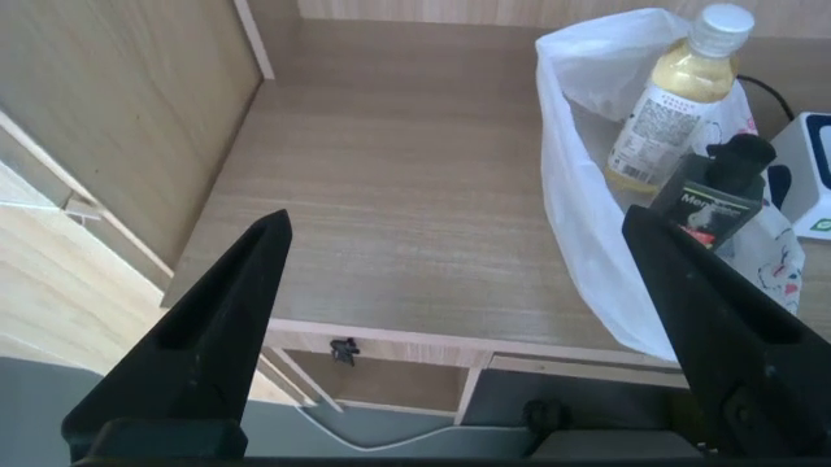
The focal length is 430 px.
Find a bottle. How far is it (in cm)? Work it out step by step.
Pixel: (694, 71)
Opposite edges: (650, 77), (705, 117)
Size in pixels = sqrt((705 - 650)^2 + (117 - 77)^2) = 68 px
True size: about 5.7 cm
Depth = focal length * true size / size in pixels = 430 * 5.7 / 68 = 36.0 cm
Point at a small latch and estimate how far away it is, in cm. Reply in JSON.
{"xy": [344, 348], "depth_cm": 42.4}
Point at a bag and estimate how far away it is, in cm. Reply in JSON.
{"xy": [599, 56], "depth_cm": 43.9}
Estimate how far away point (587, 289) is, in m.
0.364
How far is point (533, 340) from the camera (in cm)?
37.4
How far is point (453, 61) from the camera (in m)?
0.586
